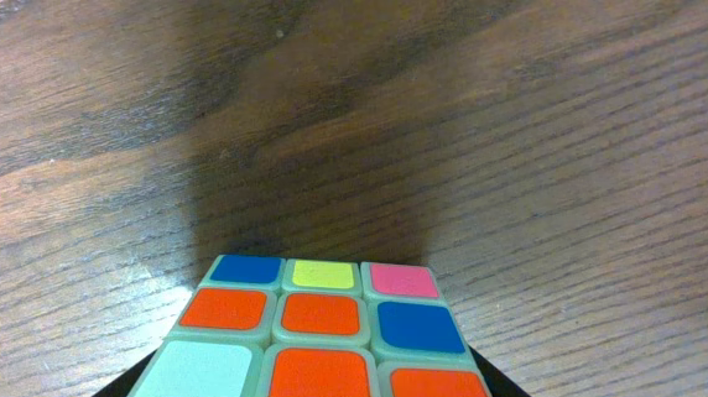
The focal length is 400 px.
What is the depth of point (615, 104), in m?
0.096
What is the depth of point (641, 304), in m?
0.112
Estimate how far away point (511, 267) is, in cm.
10.9
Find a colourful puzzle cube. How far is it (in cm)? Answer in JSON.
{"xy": [319, 319], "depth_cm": 8.0}
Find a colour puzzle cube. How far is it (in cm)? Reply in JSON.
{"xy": [313, 356], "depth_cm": 7.0}
